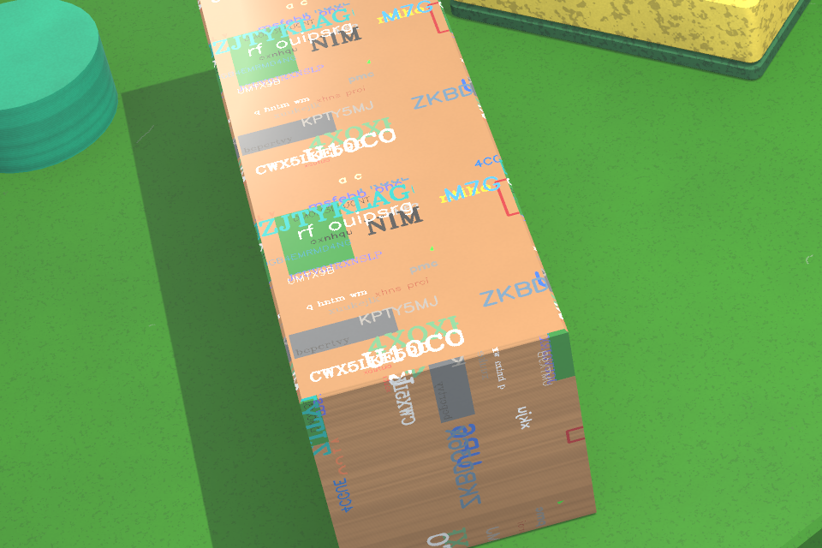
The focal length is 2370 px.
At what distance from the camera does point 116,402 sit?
0.694 meters

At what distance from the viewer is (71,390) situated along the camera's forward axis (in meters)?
0.701

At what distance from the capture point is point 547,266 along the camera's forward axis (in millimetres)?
707

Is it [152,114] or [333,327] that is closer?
[333,327]

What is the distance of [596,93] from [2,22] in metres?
0.201

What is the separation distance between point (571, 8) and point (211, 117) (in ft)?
0.407

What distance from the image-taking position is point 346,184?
640 millimetres

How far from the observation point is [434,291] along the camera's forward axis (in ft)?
1.983

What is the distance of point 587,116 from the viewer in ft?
2.475

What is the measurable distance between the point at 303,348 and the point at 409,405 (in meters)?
0.031

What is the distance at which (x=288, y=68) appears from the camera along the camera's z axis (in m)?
0.681

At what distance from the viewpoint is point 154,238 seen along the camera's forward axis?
29.31 inches

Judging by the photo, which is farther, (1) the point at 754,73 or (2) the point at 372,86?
(1) the point at 754,73

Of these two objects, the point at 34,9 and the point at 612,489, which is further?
the point at 34,9

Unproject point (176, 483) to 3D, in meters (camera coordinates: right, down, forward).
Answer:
(-0.066, 0.059, 0.668)

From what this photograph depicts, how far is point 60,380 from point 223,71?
105 millimetres

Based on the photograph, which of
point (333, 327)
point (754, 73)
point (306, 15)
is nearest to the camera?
point (333, 327)

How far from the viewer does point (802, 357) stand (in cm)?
66.5

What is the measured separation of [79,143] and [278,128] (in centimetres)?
13.8

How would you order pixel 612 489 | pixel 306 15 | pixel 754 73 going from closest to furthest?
1. pixel 612 489
2. pixel 306 15
3. pixel 754 73

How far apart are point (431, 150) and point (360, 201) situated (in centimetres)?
2.6

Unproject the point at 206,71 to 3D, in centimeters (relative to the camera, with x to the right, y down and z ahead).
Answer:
(-6.9, -6.9, 80.2)

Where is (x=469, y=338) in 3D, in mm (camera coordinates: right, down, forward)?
(15, 16, 590)
